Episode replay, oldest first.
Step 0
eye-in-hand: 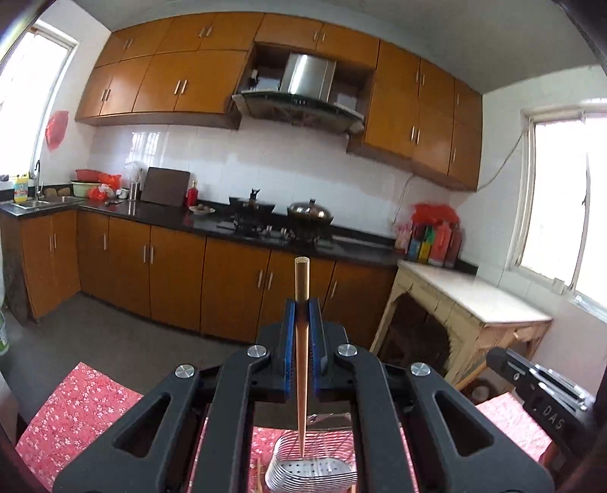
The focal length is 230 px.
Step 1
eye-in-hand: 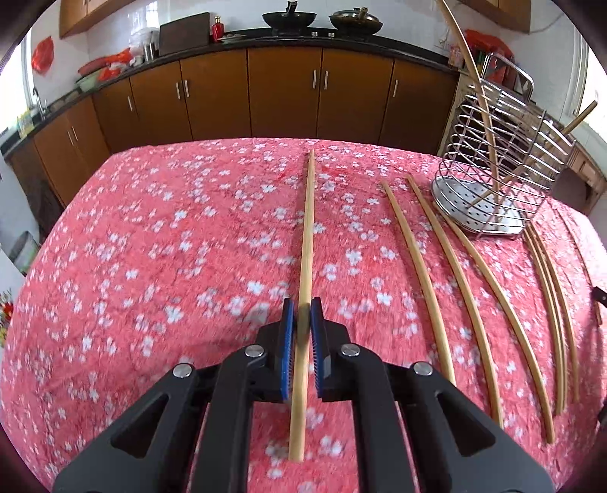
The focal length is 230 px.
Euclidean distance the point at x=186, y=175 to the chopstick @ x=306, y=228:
0.14 m
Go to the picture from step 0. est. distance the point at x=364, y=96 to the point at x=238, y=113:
0.92 m
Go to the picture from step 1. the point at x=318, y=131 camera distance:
1.19 m
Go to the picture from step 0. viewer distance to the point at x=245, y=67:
1.18 m
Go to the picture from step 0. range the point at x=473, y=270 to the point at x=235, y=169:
1.97 m
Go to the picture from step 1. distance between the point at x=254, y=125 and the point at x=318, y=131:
0.35 m
